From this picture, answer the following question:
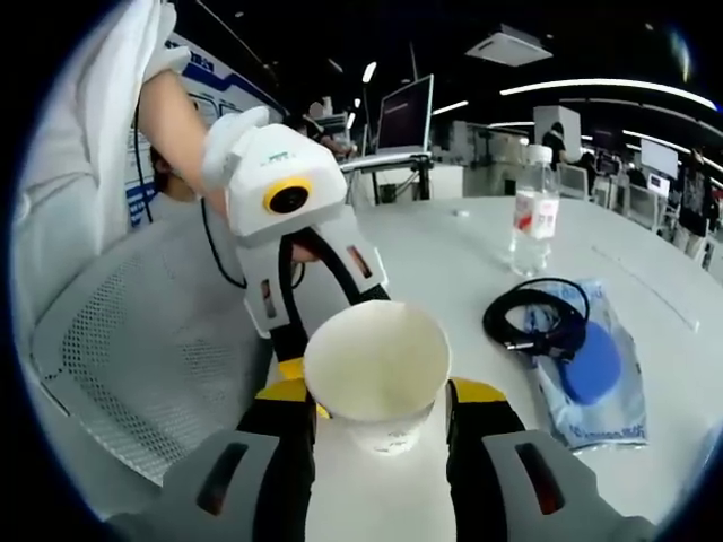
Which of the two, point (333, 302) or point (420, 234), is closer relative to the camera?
point (333, 302)

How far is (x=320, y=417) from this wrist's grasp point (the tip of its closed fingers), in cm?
7.6

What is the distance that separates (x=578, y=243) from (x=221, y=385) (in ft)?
2.081

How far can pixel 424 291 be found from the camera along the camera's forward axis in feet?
0.933

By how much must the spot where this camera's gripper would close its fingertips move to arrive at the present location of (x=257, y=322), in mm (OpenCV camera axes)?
(-90, -25, 12)

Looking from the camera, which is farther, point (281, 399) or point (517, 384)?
point (517, 384)

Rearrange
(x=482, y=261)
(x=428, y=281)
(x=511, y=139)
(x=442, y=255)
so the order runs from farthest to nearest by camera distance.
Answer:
(x=511, y=139) → (x=442, y=255) → (x=482, y=261) → (x=428, y=281)

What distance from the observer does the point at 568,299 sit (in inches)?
8.35

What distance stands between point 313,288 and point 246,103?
3.424 metres

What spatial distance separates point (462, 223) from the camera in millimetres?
500

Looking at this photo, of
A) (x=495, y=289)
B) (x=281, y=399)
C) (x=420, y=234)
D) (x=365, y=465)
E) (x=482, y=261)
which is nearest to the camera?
(x=281, y=399)

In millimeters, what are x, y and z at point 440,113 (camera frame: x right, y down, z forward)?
(1296, -3357, 3984)

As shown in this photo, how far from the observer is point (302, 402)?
82 millimetres

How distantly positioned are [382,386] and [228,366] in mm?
199

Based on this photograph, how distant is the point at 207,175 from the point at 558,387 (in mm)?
287

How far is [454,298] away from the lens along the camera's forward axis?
265 millimetres

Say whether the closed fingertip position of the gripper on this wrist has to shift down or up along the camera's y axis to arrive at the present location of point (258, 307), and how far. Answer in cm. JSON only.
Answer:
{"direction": "up", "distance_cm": 3.5}

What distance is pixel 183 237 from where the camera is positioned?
203mm

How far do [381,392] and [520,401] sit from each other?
0.437 ft

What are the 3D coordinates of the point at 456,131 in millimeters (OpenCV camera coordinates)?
(1640, -2975, 4076)

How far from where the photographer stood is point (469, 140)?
405.3 centimetres

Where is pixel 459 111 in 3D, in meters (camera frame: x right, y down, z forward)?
(1.712, -3.444, 3.910)

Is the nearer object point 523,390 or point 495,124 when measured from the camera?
point 523,390

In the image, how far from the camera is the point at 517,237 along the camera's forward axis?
275 millimetres

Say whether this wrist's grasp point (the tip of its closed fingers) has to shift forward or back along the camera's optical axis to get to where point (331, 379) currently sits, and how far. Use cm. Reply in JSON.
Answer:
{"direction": "back", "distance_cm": 4.3}

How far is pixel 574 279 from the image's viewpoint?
0.264 meters

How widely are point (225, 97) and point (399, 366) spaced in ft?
9.988
